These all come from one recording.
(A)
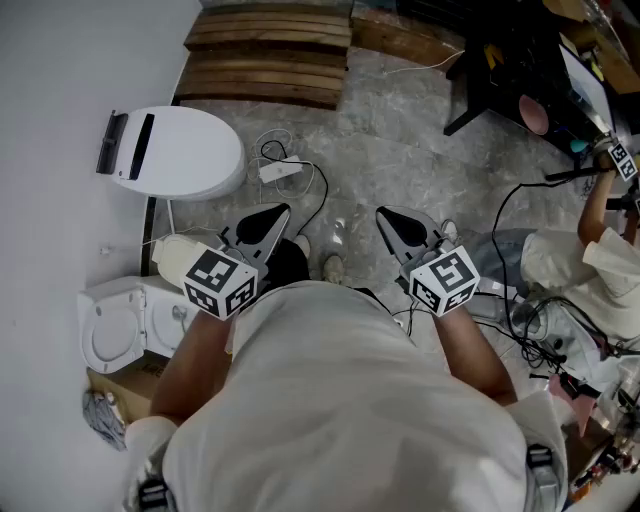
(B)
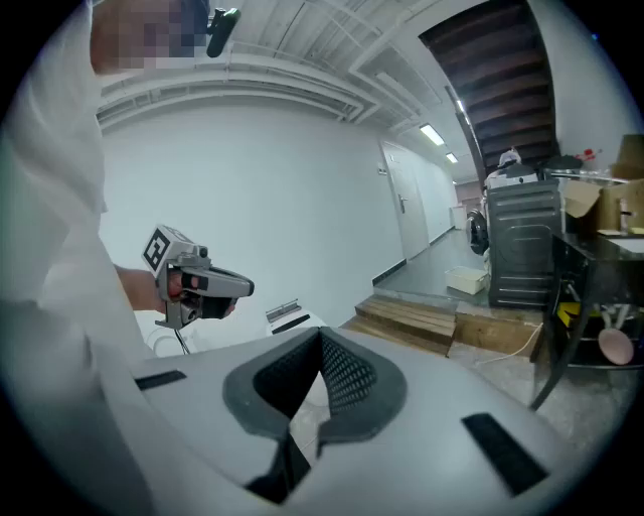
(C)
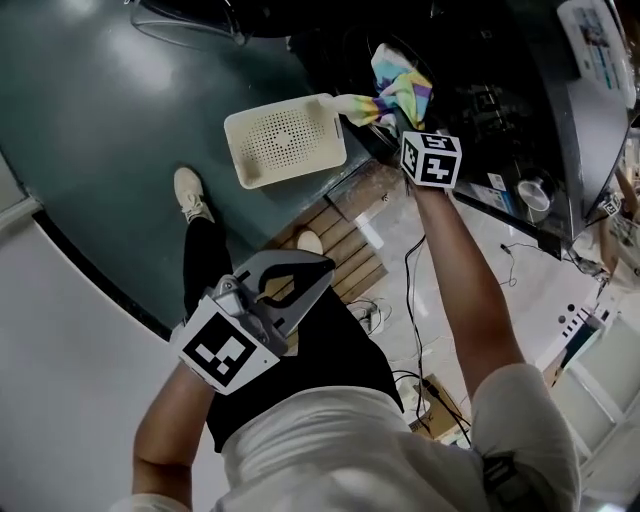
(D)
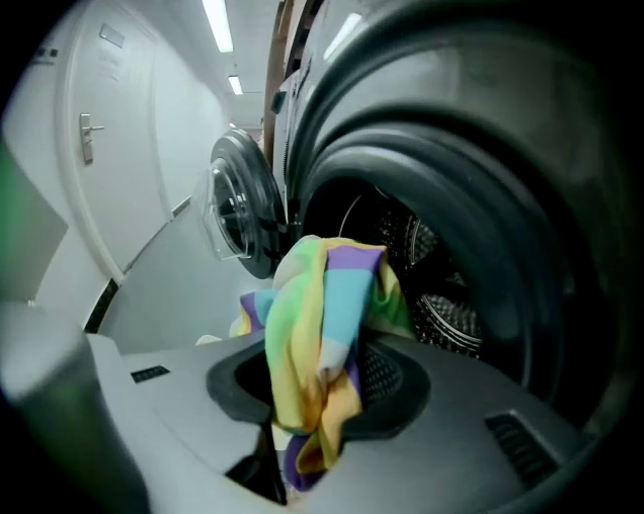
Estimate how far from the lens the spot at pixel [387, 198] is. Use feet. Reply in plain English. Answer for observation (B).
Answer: Seen from the camera, the spot at pixel [387, 198] lies at a depth of 6.6 feet.
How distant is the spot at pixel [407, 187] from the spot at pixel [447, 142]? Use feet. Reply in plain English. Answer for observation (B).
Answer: From the spot at pixel [447, 142] to the spot at pixel [407, 187] it is 8.8 feet.
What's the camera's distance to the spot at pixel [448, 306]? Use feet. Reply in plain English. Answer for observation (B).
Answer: The spot at pixel [448, 306] has a depth from the camera of 3.5 feet.
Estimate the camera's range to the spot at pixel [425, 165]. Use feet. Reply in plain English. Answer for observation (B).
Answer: The spot at pixel [425, 165] sits 10.0 feet from the camera.
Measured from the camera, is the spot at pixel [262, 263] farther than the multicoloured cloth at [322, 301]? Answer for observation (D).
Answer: yes
